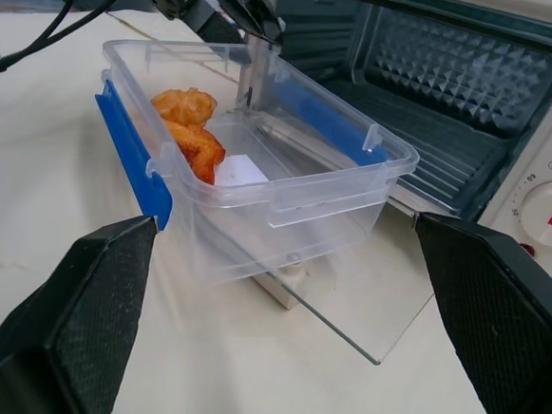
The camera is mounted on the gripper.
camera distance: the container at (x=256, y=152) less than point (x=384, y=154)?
no
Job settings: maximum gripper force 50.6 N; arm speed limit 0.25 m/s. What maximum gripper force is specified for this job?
50.6 N
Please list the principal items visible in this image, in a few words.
Plastic container, fried-looking food, open toaster oven, glass door, gripper fingers, cables
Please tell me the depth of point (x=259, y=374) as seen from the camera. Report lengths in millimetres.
193
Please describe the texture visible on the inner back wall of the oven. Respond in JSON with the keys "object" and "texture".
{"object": "inner back wall of the oven", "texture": "raised, faceted diamond-like pattern"}
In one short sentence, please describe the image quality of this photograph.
The image is adequately lit, though it appears somewhat soft and grainy.
